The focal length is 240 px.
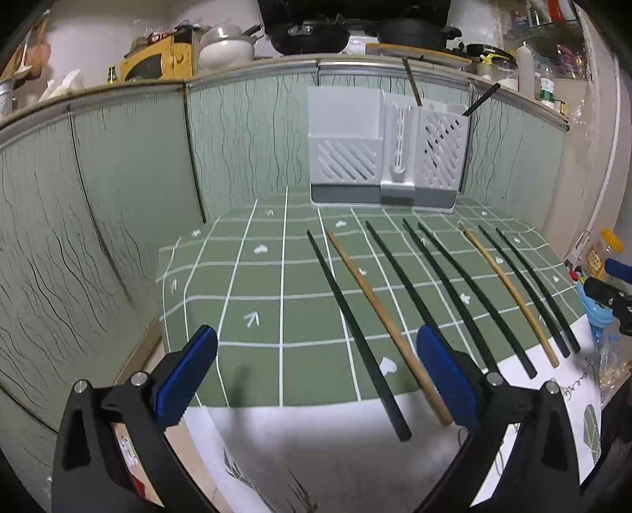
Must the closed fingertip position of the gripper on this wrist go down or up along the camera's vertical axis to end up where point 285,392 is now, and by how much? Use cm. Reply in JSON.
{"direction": "down", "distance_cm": 4.8}

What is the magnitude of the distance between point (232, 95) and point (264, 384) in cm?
77.6

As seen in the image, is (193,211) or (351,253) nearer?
(351,253)

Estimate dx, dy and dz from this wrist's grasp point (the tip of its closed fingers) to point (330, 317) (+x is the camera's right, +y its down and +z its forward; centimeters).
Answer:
(1.2, 1.0, 6.0)

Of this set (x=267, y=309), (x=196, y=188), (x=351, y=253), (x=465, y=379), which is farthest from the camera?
(x=196, y=188)

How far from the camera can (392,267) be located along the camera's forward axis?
0.238 m

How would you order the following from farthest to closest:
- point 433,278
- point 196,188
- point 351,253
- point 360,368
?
point 196,188, point 351,253, point 433,278, point 360,368

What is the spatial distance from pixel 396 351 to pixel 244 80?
30.55 inches

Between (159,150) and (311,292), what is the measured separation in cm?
68.9

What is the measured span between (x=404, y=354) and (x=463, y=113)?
0.341 meters

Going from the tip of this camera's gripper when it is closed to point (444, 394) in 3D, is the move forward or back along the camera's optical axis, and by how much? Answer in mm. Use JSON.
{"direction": "back", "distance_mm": 54}

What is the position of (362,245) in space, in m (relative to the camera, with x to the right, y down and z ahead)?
(0.053, -0.018, 0.272)

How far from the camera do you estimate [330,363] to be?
0.156 meters

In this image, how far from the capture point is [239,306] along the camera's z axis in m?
0.198

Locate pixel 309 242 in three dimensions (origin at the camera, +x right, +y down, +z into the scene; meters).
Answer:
(-0.007, -0.022, 0.281)

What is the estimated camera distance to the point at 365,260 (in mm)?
249

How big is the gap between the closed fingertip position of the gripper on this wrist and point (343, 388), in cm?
5.1

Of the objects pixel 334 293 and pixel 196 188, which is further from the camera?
pixel 196 188

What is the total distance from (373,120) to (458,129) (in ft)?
0.429

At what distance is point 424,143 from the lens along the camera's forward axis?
0.958 feet

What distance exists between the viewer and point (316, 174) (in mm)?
329

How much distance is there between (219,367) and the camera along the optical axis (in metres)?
0.151

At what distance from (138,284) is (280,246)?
553 mm

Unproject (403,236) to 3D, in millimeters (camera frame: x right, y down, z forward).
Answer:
(110, -31, 289)

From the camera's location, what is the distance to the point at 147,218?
0.576 m

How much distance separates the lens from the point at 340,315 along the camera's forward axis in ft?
0.630
